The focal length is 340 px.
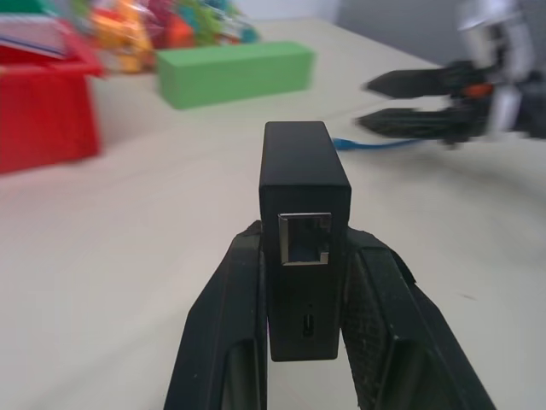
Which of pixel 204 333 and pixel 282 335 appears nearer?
pixel 204 333

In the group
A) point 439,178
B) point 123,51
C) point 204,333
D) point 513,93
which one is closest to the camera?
point 204,333

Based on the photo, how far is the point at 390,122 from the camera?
29.2 centimetres

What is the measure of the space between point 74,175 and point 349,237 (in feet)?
0.884

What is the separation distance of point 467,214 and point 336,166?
10.32 inches

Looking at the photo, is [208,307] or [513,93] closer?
[208,307]

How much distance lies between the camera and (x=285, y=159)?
82 mm

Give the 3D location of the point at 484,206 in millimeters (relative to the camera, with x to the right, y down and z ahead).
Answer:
(191, 0, 304)

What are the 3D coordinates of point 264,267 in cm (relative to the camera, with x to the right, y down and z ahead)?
(-0.2, 1.4, 7.8)

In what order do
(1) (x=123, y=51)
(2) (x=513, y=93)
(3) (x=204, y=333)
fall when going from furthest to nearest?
(1) (x=123, y=51) > (2) (x=513, y=93) > (3) (x=204, y=333)

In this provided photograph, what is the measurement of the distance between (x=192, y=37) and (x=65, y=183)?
28.7cm

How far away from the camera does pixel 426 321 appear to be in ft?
0.200

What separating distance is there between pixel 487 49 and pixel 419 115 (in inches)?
2.54

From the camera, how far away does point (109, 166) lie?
0.291 m

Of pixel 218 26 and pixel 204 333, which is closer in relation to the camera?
pixel 204 333

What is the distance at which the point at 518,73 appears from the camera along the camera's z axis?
24.0 centimetres

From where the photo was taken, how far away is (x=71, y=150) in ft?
0.926

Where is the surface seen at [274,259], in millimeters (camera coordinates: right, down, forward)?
(0, 12, 77)

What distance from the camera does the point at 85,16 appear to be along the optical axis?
423 millimetres

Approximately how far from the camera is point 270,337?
89 mm

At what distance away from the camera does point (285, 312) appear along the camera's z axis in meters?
0.084
